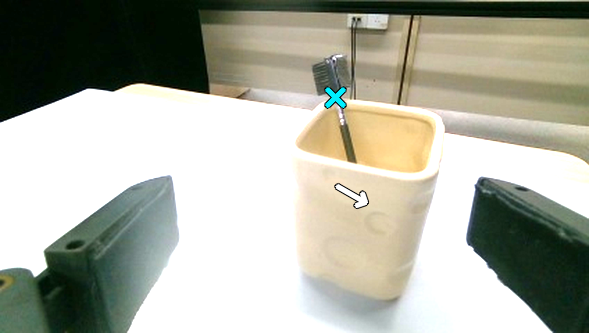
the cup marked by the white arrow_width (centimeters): 8
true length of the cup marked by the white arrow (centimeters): 13
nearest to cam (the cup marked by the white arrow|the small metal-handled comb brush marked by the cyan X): cup
